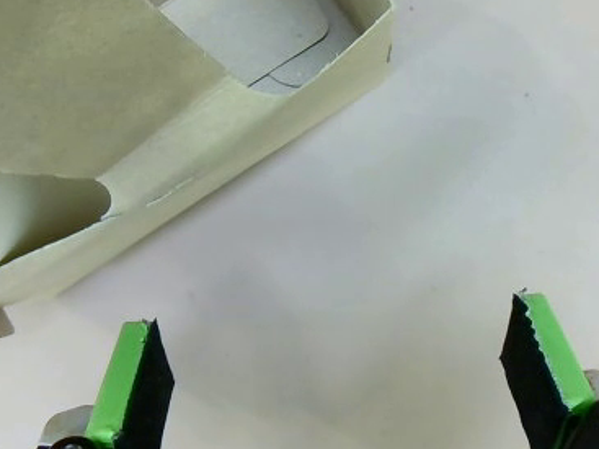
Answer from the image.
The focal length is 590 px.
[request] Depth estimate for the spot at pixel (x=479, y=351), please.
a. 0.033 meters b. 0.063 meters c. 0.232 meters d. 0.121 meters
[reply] c.
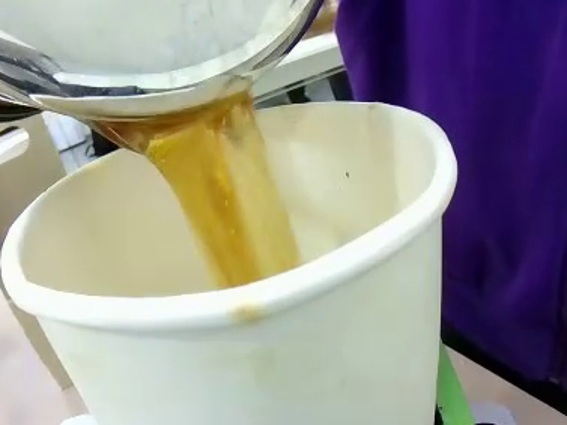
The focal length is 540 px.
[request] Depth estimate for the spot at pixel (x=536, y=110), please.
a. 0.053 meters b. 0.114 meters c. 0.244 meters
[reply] c.
